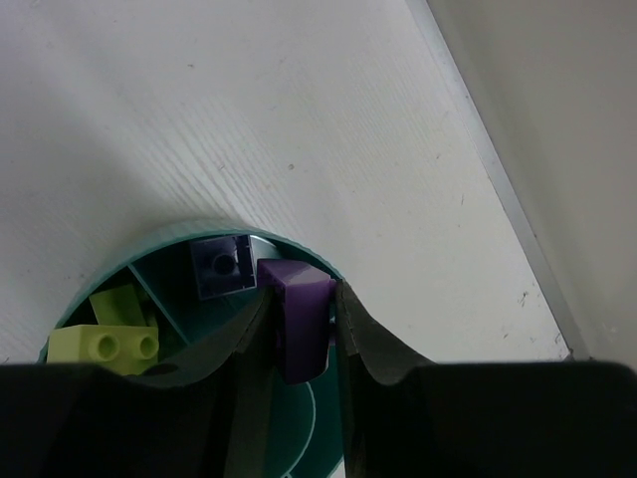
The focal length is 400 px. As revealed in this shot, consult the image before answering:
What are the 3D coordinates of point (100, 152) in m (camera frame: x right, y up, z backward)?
(-0.125, 0.050, -0.221)

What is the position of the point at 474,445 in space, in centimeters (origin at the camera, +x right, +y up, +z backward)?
(1.2, -1.6, -3.0)

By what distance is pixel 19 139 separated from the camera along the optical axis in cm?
20.5

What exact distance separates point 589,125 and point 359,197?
180 mm

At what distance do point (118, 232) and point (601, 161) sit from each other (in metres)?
0.350

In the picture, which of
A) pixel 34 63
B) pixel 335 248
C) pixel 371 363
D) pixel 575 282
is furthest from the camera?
pixel 575 282

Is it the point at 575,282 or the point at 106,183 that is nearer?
the point at 106,183

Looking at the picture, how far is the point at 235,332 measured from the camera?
0.314ft

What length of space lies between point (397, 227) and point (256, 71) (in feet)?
0.509

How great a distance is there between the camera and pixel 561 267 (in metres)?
0.415

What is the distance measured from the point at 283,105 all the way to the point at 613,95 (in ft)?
0.730

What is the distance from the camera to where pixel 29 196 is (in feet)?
0.689

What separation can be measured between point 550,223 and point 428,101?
0.188 meters

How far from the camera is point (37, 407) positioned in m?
0.032

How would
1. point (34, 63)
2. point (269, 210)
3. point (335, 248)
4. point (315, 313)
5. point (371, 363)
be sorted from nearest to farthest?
point (371, 363) < point (315, 313) < point (34, 63) < point (269, 210) < point (335, 248)

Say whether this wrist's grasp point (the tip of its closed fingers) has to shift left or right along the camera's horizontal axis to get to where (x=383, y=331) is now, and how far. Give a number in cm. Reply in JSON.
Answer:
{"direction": "right", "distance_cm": 2.1}

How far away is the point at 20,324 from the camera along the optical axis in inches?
8.51

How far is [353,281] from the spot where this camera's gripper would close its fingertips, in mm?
158

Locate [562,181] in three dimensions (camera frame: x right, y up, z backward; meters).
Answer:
(0.214, 0.053, -0.345)

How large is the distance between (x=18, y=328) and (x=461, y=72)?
362 millimetres

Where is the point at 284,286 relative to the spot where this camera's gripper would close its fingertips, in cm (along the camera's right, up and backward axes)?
(-0.7, 0.5, 2.1)

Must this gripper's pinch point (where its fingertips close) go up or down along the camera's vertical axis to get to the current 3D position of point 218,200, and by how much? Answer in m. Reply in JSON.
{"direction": "up", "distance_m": 0.046}

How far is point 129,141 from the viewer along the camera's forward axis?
22.7 centimetres

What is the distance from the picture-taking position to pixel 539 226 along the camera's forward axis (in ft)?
1.298

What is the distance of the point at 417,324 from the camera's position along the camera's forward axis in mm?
337

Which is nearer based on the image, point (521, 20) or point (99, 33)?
point (99, 33)
